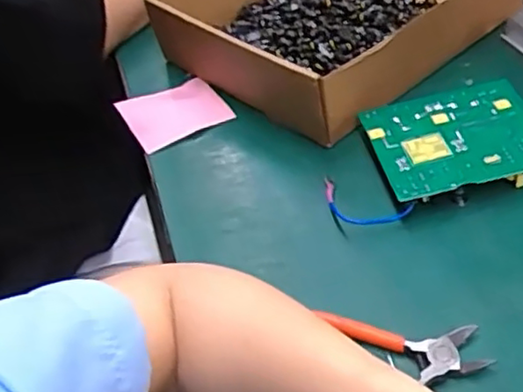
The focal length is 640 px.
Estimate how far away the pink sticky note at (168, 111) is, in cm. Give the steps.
Opposite edges: (130, 129), (217, 93)
True size ≈ 8.5 cm
Size in pixels = √((217 − 130)² + (129 − 93)²) = 94 px
Distance = focal length × true size ÷ size in pixels = 640 × 8.5 ÷ 94 = 57.9 cm
